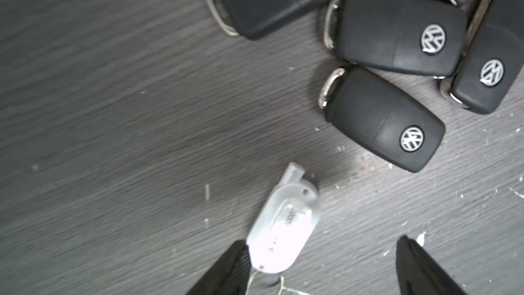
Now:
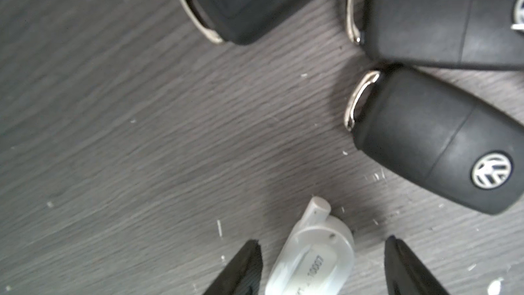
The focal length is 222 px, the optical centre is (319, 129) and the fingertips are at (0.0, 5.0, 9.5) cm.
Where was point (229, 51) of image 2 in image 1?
[236, 44]
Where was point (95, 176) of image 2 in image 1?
[94, 140]
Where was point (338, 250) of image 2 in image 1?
[308, 205]
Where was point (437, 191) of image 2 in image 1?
[379, 153]
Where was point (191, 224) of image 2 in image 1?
[181, 188]
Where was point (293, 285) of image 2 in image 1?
[271, 235]
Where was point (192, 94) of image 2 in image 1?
[200, 74]
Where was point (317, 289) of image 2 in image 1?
[289, 239]
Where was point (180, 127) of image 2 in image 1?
[185, 100]
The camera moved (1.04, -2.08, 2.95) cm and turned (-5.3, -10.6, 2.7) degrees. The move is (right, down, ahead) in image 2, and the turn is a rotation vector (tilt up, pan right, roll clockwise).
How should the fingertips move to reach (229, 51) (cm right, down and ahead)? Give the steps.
In image 1: (236, 44)
Lens distortion: small
Without the rotation = (236, 44) rotated by (5.3, 10.6, -2.7) degrees = (274, 28)
Disparity in x = 274 - 229 = 45 px
Pixels from centre = 274 - 319 = -45 px
Depth = (focal length * move right - pixels from centre * move ahead) / disparity = (222 * 1.04 - (-45) * 2.95) / 45 = (230.88 - (-132.75)) / 45 = 363.63 / 45 = 8.1 cm
Right of the camera = (x - centre x) * depth / focal length = (229 - 319) * 8.1 / 222 = -3.3 cm
Down from the camera = (y - centre y) * depth / focal length = (51 - 129) * 8.1 / 222 = -2.8 cm
From the fingertips = (right, down, depth) - fingertips = (-3.3, -2.8, 8.1) - (0.0, 5.0, 9.5) = (-3.3, -7.8, -1.4) cm
Is that point where the fingertips would close? no
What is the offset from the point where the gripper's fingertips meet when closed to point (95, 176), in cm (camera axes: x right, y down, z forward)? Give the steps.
In image 1: (94, 140)
Lens distortion: small
Without the rotation = (94, 140) rotated by (5.3, 10.6, -2.7) degrees = (165, 127)
Disparity in x = 165 - 95 = 70 px
Pixels from centre = 165 - 319 = -154 px
Depth = (focal length * move right - pixels from centre * move ahead) / disparity = (222 * 1.04 - (-154) * 2.95) / 70 = (230.88 - (-454.3)) / 70 = 685.18 / 70 = 9.8 cm
Right of the camera = (x - centre x) * depth / focal length = (95 - 319) * 9.8 / 222 = -9.9 cm
Down from the camera = (y - centre y) * depth / focal length = (176 - 129) * 9.8 / 222 = 2.1 cm
From the fingertips = (right, down, depth) - fingertips = (-9.9, 2.1, 9.8) - (0.0, 5.0, 9.5) = (-9.9, -2.9, 0.3) cm
Is that point where the fingertips would close? no
